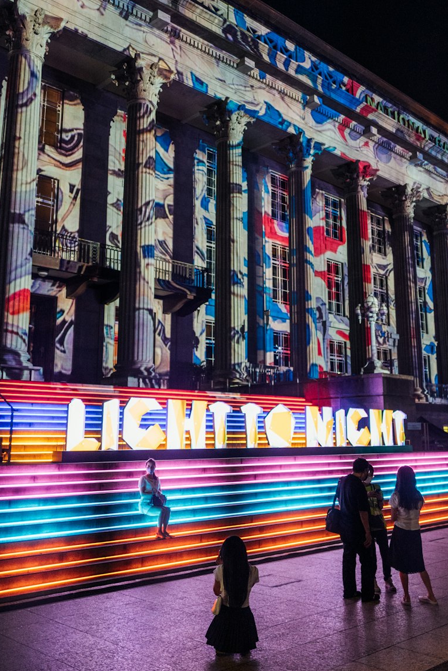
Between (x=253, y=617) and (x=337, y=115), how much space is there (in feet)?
114

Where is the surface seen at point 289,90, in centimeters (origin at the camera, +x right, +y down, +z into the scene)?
(365, -1370, 3524)

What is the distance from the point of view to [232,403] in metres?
27.5

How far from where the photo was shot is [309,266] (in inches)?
1369

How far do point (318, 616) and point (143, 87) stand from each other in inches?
985

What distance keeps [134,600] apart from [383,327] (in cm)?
3749

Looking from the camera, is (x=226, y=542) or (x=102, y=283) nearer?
(x=226, y=542)

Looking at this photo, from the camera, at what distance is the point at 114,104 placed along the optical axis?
32.8m

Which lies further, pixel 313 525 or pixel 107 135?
pixel 107 135

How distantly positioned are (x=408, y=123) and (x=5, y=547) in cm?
3983

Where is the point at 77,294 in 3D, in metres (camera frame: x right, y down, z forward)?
(-6.69, -1.91, 29.92)

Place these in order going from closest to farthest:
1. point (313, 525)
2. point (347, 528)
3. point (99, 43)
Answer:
point (347, 528) < point (313, 525) < point (99, 43)

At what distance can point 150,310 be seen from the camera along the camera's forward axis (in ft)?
90.0

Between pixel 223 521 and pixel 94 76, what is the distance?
24.4m

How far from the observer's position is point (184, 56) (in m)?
30.6

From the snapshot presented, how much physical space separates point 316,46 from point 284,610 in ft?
123

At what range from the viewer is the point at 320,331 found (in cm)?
4119

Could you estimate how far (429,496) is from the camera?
65.9ft

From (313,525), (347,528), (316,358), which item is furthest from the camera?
(316,358)

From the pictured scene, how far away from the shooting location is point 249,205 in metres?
38.9

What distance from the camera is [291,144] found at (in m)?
36.1

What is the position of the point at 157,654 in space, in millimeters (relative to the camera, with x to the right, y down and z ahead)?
(-753, 3658, 7721)

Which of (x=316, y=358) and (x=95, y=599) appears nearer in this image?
(x=95, y=599)
